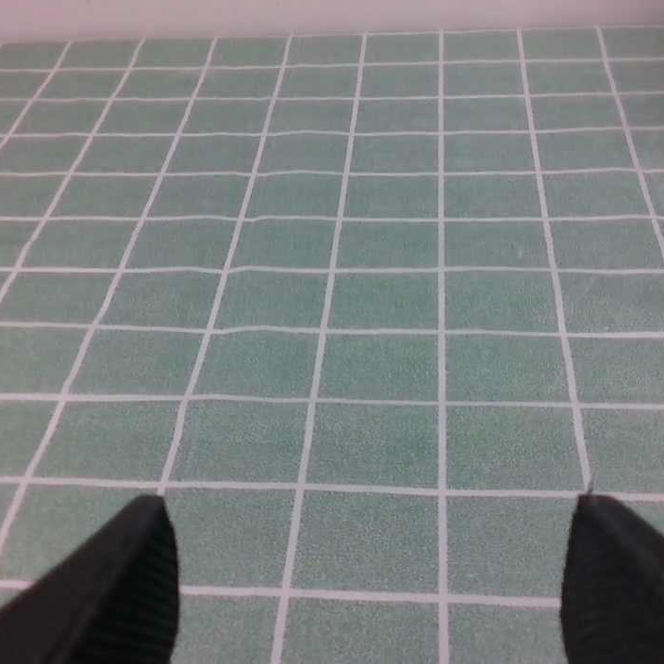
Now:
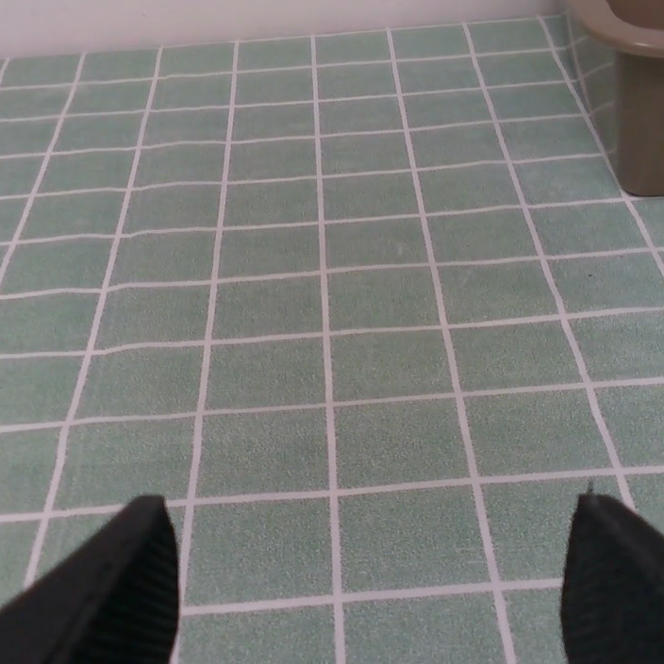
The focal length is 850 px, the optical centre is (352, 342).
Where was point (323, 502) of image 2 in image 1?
[432, 500]
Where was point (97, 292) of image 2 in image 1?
[219, 273]
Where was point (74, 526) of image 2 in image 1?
[188, 498]
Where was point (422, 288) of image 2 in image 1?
[541, 293]
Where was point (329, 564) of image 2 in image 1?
[435, 563]
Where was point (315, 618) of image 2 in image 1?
[419, 615]
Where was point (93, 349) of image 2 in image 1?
[213, 328]
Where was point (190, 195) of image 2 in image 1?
[312, 184]
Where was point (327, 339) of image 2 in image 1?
[442, 337]
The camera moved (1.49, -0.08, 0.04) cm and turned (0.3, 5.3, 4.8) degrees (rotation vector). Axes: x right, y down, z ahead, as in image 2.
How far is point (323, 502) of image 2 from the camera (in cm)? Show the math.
Match in image 1: (432, 500)
Lens distortion: small
Corrected for the turn = (432, 500) rotated by (-0.3, -5.3, -4.8) degrees = (366, 500)
Disparity in x = 366 - 323 = 43 px
Pixels from centre = 366 - 352 = 14 px
Depth = (focal length * move right - pixels from centre * move ahead) / disparity = (850 * 1.49 - 14 * 0.04) / 43 = (1266.5 - 0.56) / 43 = 1265.94 / 43 = 29.4 cm
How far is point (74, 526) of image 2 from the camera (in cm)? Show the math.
Match in image 1: (188, 498)
Lens distortion: small
Corrected for the turn = (188, 498) rotated by (-0.3, -5.3, -4.8) degrees = (119, 523)
Disparity in x = 119 - 74 = 45 px
Pixels from centre = 119 - 352 = -233 px
Depth = (focal length * move right - pixels from centre * move ahead) / disparity = (850 * 1.49 - (-233) * 0.04) / 45 = (1266.5 - (-9.32)) / 45 = 1275.82 / 45 = 28.4 cm
